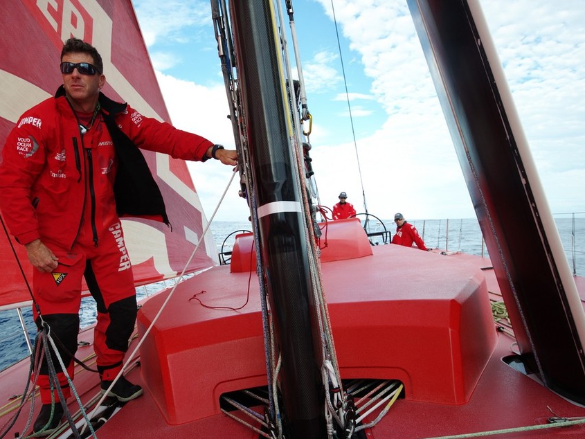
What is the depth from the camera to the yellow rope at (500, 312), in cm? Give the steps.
Opposite edges: (491, 301), (510, 324)
Actual size across the line of sight ~ 18.2 cm
Apparent size = sqrt((510 - 491)**2 + (324 - 301)**2) = 30 px
Focal length ~ 390 px
Distance = focal length * actual size / apparent size = 390 * 18.2 / 30 = 236.6 cm
